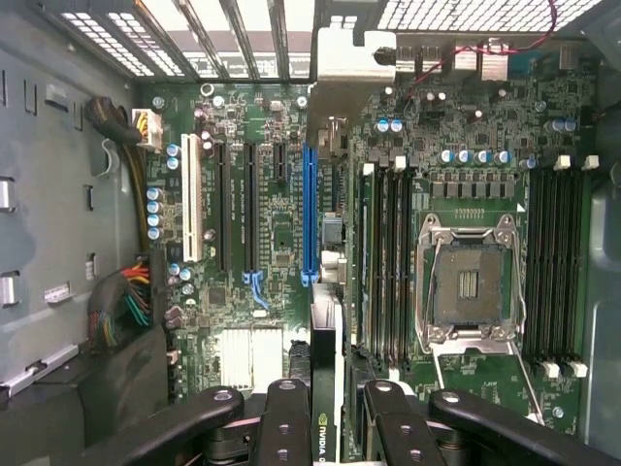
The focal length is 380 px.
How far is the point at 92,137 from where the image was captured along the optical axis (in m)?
0.216

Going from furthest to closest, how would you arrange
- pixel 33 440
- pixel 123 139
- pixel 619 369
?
pixel 619 369, pixel 123 139, pixel 33 440

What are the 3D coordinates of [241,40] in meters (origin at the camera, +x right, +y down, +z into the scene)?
(-0.036, -0.104, 0.201)

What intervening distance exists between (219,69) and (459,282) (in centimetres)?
22.1

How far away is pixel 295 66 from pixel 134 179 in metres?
0.131

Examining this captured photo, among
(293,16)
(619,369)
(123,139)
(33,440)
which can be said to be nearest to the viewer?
(33,440)

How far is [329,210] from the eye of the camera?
0.892 ft

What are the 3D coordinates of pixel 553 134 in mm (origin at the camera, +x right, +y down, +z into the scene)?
(176, -75, 273)

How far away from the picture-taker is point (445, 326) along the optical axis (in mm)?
278

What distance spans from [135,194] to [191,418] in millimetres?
214

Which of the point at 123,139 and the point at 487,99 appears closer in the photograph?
the point at 123,139

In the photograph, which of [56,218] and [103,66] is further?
[103,66]

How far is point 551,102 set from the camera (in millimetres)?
272

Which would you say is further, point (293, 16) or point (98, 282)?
point (98, 282)

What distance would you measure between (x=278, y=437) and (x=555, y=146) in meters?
0.288

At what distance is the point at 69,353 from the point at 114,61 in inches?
6.55

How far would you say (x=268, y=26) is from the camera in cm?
18.8

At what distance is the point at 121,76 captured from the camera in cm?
24.7

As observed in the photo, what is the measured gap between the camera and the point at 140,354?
217mm

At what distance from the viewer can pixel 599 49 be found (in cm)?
22.7

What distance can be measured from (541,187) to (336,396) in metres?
0.230

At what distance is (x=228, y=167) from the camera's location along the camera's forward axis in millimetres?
267

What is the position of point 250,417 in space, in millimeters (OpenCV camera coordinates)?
(-15, 46, 97)
